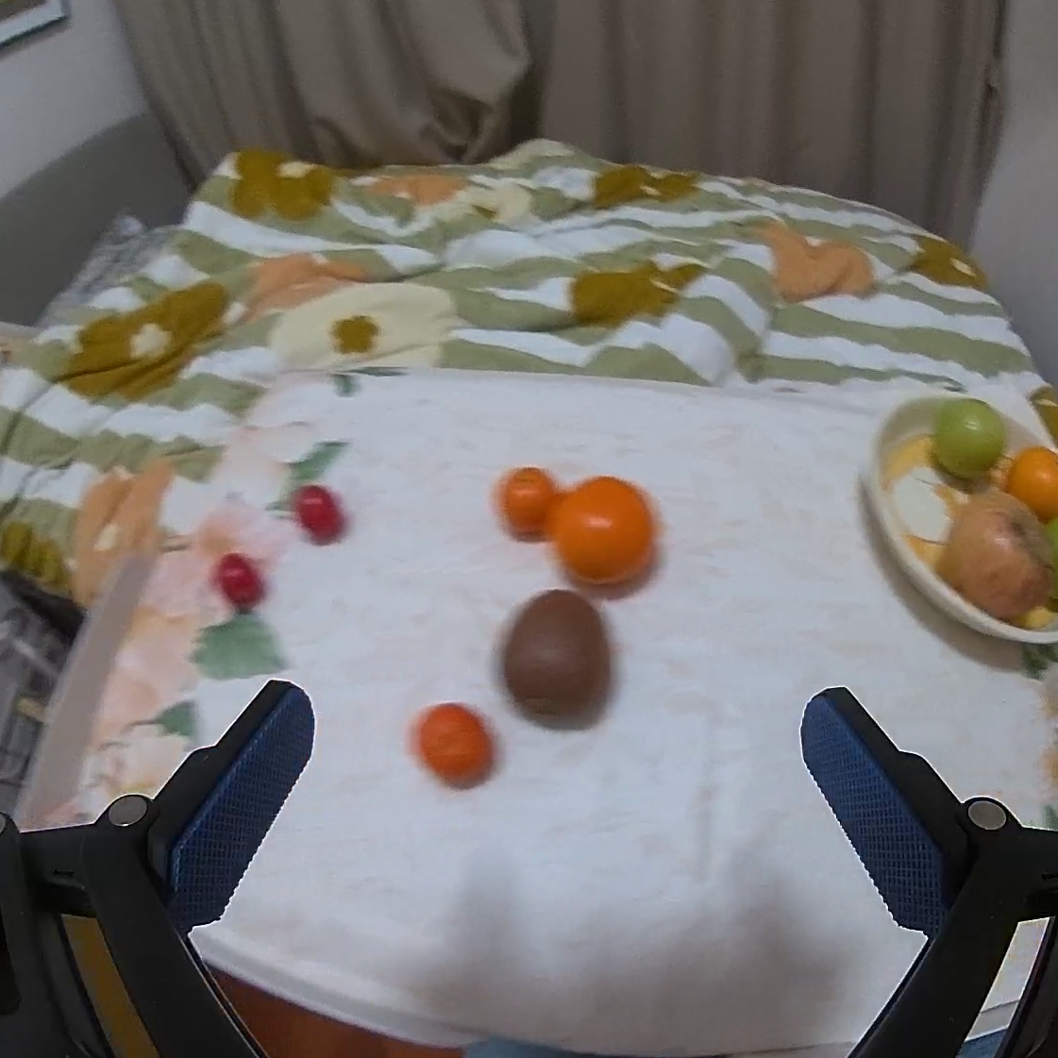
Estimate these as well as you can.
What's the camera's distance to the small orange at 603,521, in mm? ~284 mm.
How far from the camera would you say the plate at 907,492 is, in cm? ~32.8 cm.
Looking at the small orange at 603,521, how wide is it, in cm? ~5.2 cm.
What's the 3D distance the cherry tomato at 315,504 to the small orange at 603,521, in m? ~0.170 m.
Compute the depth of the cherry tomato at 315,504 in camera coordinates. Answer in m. ~0.322 m.
